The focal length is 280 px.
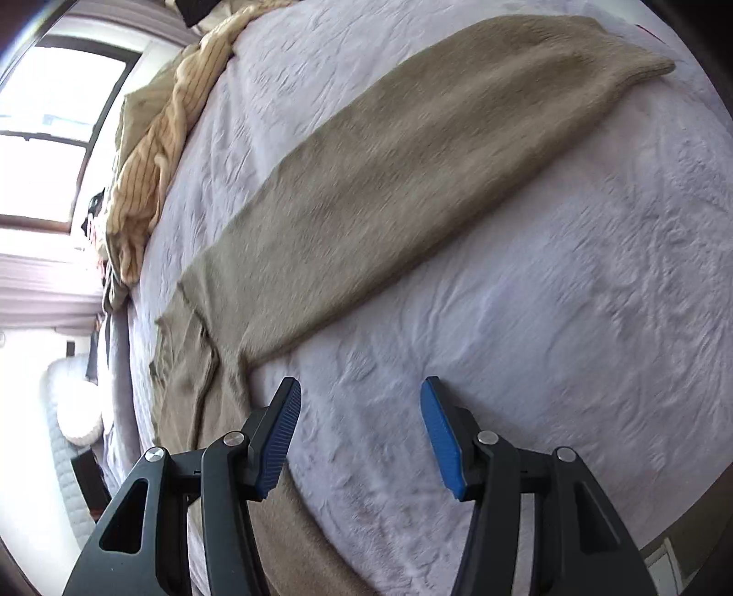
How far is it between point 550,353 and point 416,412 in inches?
2.65

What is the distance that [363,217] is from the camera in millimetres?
149

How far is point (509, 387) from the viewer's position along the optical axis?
0.101 metres

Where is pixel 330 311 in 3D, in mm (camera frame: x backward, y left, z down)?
(-160, 16, -1)

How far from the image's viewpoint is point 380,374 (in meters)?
0.138

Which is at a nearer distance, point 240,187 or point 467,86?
point 467,86

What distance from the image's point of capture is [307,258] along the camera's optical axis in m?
0.175

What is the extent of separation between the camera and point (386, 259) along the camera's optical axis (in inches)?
5.43

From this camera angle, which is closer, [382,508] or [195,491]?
[195,491]

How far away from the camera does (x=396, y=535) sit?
125 mm

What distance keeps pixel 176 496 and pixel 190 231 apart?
0.359 m

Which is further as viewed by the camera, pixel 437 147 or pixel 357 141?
pixel 357 141

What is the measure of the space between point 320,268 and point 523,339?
0.384 ft

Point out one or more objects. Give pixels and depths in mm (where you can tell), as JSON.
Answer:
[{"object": "yellow striped garment", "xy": [155, 146], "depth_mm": 392}, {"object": "bedspread", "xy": [549, 298], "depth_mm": 92}, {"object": "bright window", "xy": [46, 114]}]

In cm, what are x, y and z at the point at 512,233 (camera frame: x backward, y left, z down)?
(-10.1, -6.4, -3.3)

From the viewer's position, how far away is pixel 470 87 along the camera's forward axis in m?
0.106

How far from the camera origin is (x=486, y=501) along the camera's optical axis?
0.164 feet

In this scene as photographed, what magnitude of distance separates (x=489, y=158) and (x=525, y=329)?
77 millimetres
